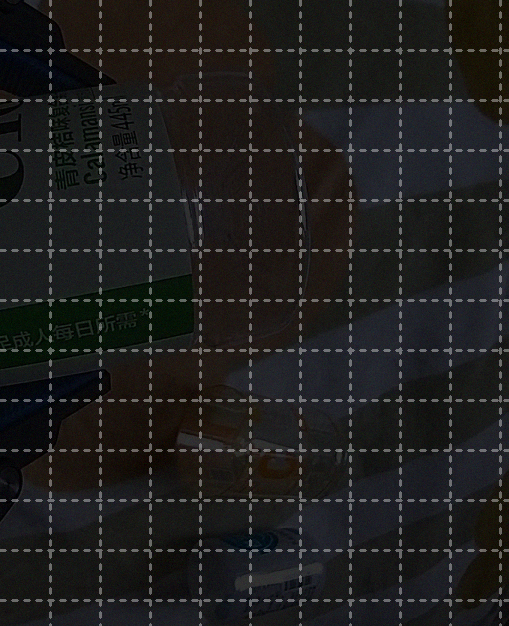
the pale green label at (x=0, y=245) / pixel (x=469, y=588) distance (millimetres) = 603
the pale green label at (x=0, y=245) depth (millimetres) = 70
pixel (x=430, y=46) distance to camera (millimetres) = 286
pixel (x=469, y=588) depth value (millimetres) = 467
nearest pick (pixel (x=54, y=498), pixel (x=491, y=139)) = pixel (x=54, y=498)
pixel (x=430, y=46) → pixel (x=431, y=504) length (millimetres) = 375
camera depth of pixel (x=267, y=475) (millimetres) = 236
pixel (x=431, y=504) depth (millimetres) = 393
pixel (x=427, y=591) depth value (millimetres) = 428
